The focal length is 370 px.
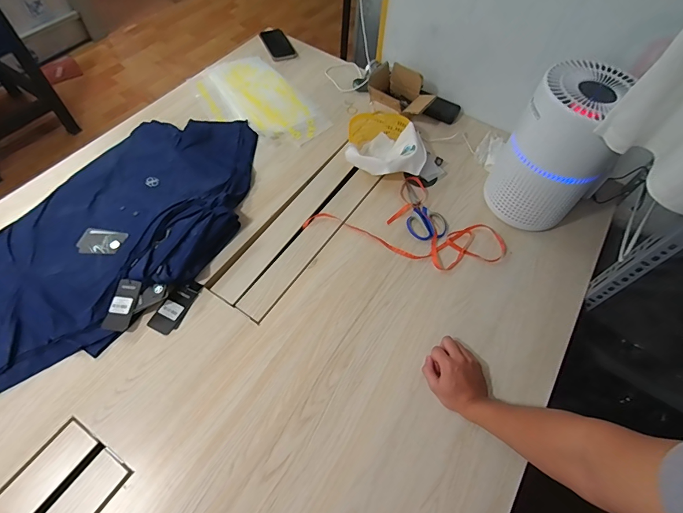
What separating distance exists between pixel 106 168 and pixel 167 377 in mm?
523

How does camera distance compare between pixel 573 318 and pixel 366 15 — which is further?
pixel 366 15

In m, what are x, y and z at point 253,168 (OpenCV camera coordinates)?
(-0.221, -0.220, 0.943)

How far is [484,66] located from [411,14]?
262 millimetres

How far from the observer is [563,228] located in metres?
0.862

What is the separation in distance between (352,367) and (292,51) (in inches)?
40.34

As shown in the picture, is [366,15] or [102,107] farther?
[102,107]

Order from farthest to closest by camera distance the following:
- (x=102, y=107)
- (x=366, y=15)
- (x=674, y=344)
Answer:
(x=102, y=107) > (x=366, y=15) > (x=674, y=344)

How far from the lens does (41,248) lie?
76.0cm

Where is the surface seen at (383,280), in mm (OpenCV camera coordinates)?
(88, 51, 795)

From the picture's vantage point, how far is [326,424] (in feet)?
2.109

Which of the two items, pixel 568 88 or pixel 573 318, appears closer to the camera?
pixel 568 88

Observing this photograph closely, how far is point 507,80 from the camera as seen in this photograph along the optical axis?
109.3cm

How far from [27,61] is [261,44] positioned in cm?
119.8

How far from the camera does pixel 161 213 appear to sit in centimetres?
78.3

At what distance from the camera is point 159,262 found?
73.1 centimetres

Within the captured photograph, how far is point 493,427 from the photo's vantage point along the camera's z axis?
55.1 centimetres

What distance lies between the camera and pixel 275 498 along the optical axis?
1.918ft

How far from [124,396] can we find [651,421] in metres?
1.405

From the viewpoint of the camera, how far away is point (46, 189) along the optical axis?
2.829 feet

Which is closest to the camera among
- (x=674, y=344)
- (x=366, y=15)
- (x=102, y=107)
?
(x=674, y=344)

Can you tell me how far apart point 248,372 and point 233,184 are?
424 millimetres

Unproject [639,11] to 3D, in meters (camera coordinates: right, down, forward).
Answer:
(0.579, -0.474, 0.727)
